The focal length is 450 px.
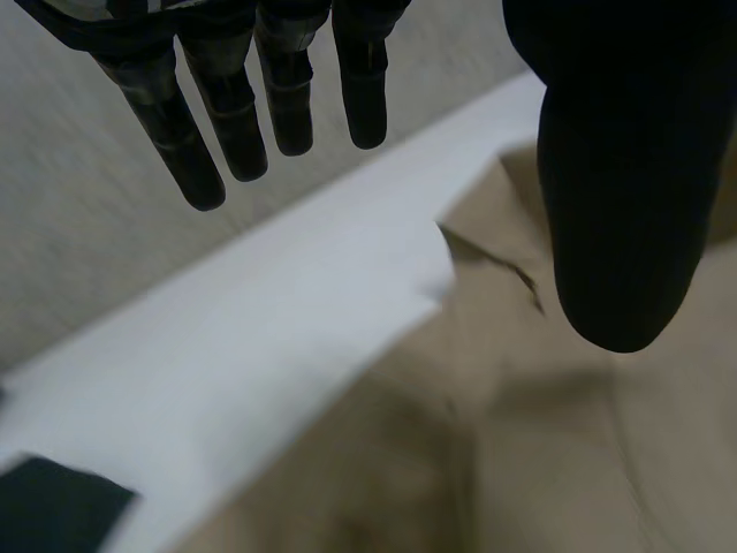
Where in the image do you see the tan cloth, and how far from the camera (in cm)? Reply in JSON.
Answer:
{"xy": [553, 462], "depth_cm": 18.5}

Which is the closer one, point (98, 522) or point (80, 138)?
point (98, 522)

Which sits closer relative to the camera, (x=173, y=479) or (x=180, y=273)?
(x=173, y=479)

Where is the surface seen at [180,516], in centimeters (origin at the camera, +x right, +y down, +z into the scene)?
(-9.7, 12.2, 23.0)

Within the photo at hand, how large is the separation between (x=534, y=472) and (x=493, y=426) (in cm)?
2.9

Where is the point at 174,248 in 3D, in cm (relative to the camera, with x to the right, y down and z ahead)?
(-25.9, -4.3, 59.9)

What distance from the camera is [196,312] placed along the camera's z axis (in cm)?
46.2

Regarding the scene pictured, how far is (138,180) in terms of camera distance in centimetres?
56.0

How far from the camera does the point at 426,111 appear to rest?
31.14 inches

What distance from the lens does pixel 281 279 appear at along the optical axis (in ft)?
1.473

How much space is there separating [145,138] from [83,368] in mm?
283

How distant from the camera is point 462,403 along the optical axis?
228mm

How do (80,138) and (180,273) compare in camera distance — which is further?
(180,273)

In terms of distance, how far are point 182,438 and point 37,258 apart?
37.1 cm

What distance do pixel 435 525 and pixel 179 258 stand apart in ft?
1.720

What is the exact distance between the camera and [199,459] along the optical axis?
0.263m

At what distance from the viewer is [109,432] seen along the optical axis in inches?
12.75

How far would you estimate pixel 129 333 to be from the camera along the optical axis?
487 millimetres
